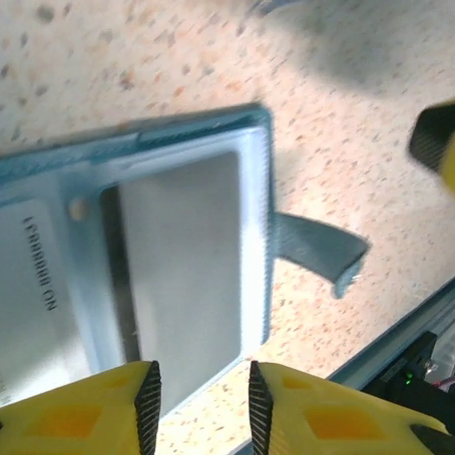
Q: lateral offset of the pale grey card at (179,264) from the end effector's fingertips. Use m. Return JSON. Count right as positive.
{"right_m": -0.008}
Please tell me how far I should go up or down in the end effector's frame to center on the pale grey card at (179,264). Use m. Return JSON. Count down as positive.
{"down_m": -0.010}
How far in the gripper's pointing direction does the pale grey card at (179,264) lie beyond the fingertips (m)? Return JSON.
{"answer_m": 0.037}
